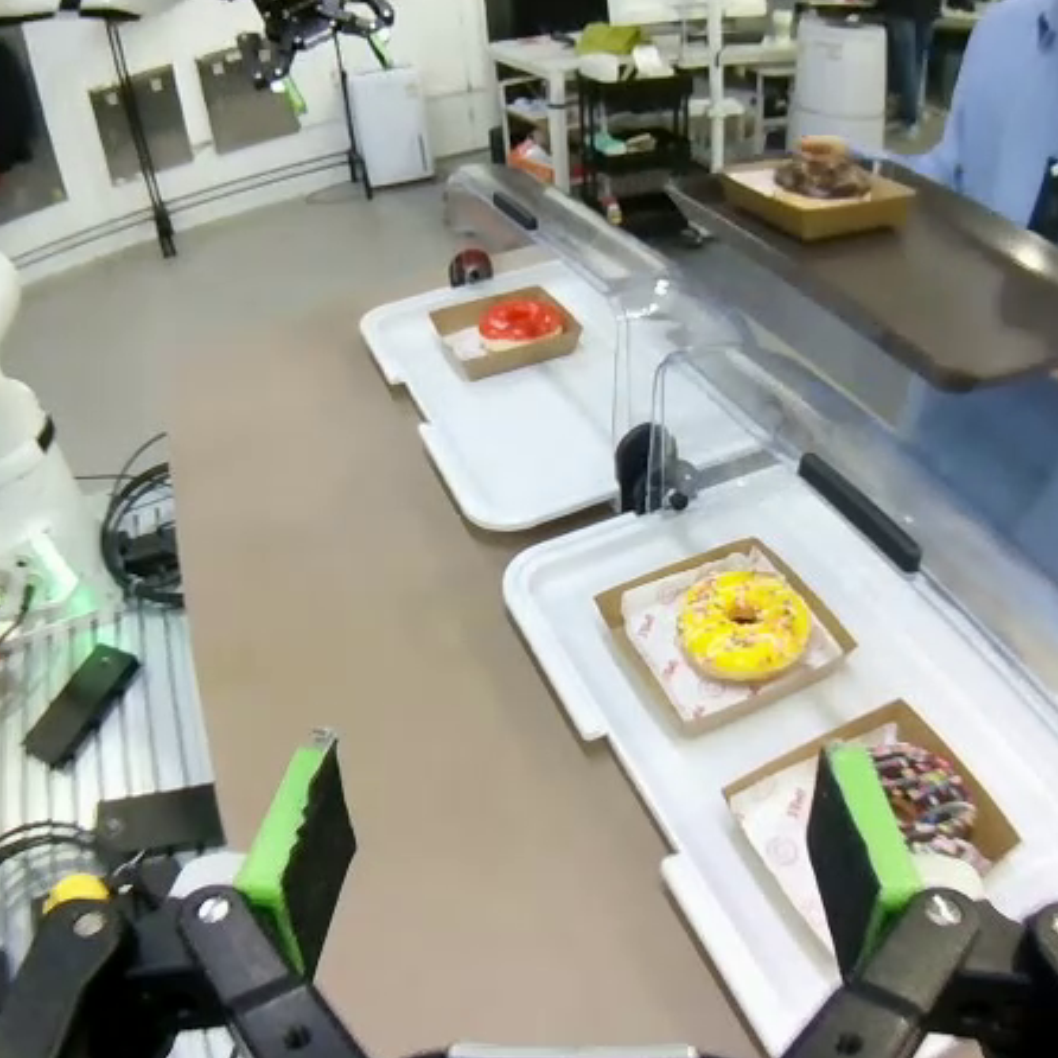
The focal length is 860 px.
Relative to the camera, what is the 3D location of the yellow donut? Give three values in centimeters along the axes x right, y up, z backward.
(14.5, -6.4, -58.9)
